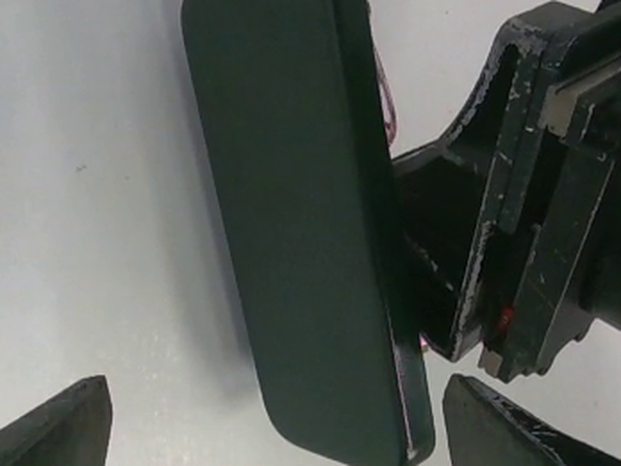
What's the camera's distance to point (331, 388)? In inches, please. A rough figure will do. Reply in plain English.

9 in from the camera.

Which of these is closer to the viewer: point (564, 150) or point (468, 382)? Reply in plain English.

The closer one is point (468, 382).

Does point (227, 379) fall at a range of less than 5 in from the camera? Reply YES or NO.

NO

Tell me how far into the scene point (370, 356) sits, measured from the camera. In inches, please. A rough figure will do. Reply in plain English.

It's about 8 in away.

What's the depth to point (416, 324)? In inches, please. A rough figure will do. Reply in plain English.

Its depth is about 8 in.

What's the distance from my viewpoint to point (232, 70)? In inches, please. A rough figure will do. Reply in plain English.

Depth: 9 in.

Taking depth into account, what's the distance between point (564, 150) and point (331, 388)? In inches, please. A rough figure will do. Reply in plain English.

4 in or so.

